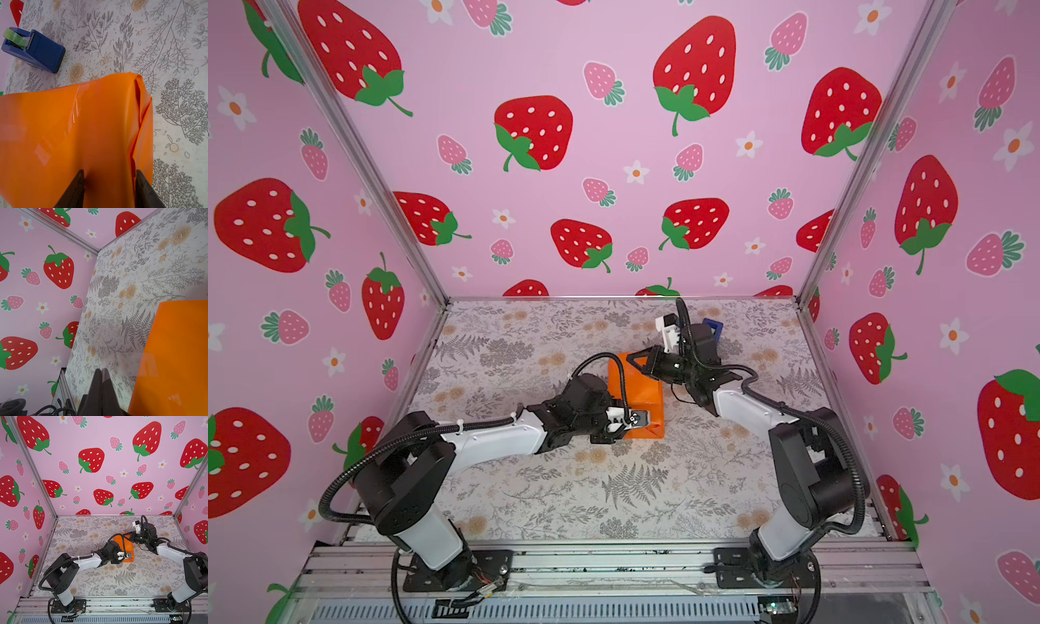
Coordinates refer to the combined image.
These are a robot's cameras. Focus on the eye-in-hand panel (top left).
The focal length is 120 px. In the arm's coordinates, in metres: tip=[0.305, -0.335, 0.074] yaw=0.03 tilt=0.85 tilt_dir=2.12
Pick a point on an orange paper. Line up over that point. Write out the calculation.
Orange paper: pixel (57, 135)
Where the gripper would land: (109, 176)
Error right in the image ~ -0.051 m
Error up in the image ~ 0.032 m
Image right, in the arm's axes = (cos(yaw), sin(yaw)) = (cos(0.03), sin(0.03)) = (1.000, 0.030)
Image up, in the arm's axes = (-sin(yaw), cos(yaw)) = (-0.030, 1.000)
Move = error right * image right + error up * image up = -0.051 * (1.000, 0.030) + 0.032 * (-0.030, 1.000) = (-0.052, 0.030) m
New position = tip + move = (0.305, -0.335) + (-0.052, 0.030) = (0.253, -0.305) m
Length of the move = sqrt((-0.052)**2 + 0.030**2) = 0.060 m
Lined up to begin with (within 0.02 m)? 0.060 >= 0.02, so no
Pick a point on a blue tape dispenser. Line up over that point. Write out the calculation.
Blue tape dispenser: pixel (39, 50)
Where the gripper would land: (109, 176)
Error right in the image ~ -0.167 m
Error up in the image ~ 0.189 m
Image right, in the arm's axes = (cos(yaw), sin(yaw)) = (cos(0.03), sin(0.03)) = (1.000, 0.030)
Image up, in the arm's axes = (-sin(yaw), cos(yaw)) = (-0.030, 1.000)
Move = error right * image right + error up * image up = -0.167 * (1.000, 0.030) + 0.189 * (-0.030, 1.000) = (-0.173, 0.184) m
New position = tip + move = (0.305, -0.335) + (-0.173, 0.184) = (0.132, -0.151) m
Length of the move = sqrt((-0.173)**2 + 0.184**2) = 0.253 m
Lined up to begin with (within 0.02 m)? 0.253 >= 0.02, so no
